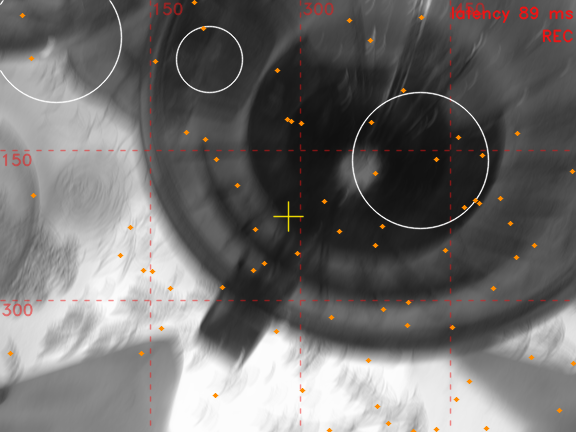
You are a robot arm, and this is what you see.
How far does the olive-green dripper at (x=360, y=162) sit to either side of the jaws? Something like 2.9 centimeters to the right.
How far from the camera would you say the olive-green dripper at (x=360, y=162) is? Depth: 15.1 centimeters.
